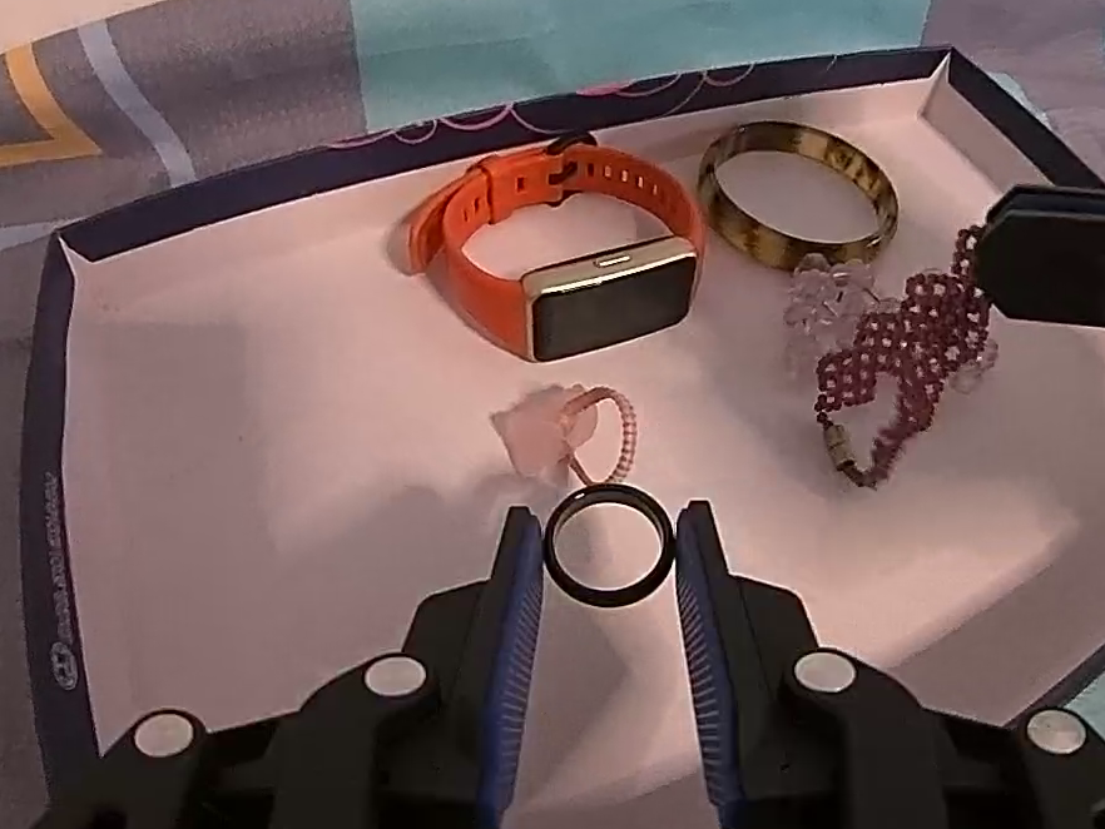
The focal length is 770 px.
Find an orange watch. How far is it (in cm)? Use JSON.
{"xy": [593, 302], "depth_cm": 17.3}
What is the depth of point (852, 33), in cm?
30.8
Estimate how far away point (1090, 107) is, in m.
0.288
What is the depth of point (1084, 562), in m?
0.157
